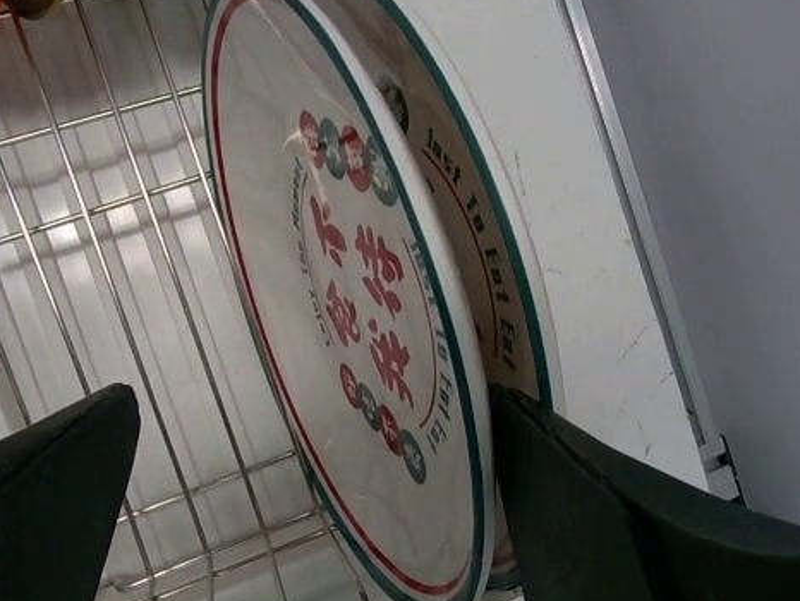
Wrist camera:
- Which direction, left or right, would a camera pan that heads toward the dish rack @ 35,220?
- left
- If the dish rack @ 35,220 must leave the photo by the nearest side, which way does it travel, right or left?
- left
